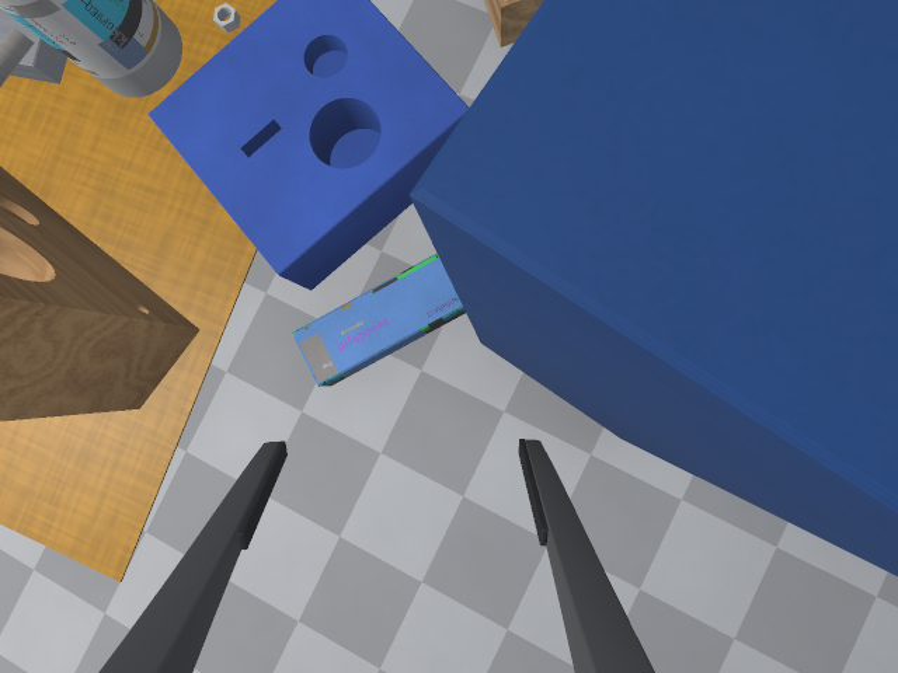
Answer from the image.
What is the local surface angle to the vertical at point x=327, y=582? 90 degrees.
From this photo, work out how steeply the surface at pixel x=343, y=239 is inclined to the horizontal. 90 degrees.
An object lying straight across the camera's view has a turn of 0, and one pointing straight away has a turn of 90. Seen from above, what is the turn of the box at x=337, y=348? 28 degrees.
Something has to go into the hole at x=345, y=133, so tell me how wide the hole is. 3 cm.
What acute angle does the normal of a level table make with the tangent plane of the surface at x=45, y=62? 0 degrees.
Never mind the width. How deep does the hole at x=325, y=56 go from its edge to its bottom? 1 cm.
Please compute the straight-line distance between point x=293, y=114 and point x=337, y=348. 9 cm.
